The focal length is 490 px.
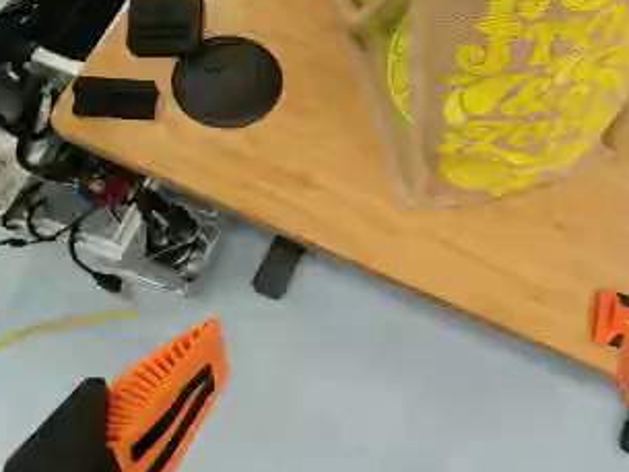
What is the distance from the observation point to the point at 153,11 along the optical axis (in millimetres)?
481

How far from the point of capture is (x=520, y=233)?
1.361 ft

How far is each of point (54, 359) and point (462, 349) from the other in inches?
32.53

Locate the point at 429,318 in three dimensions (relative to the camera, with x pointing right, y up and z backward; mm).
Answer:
(257, -187, -1080)

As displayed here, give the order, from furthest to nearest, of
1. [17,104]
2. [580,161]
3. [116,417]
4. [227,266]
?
[227,266] > [17,104] > [580,161] > [116,417]

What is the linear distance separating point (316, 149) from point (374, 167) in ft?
0.175

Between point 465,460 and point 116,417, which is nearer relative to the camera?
point 116,417

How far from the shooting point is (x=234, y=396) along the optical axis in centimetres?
105.7

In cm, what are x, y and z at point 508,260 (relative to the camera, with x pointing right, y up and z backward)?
(16.8, -2.3, -40.9)

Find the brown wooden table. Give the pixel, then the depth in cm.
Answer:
(343,180), 43.6 cm

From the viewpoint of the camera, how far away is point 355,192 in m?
0.433

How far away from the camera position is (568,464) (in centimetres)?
97.1

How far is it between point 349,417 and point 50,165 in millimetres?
691

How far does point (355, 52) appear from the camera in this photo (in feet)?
1.498

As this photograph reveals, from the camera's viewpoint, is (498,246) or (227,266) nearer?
(498,246)

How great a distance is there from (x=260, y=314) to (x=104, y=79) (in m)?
0.711

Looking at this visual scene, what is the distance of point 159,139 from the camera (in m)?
0.455

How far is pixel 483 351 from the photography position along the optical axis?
3.448ft
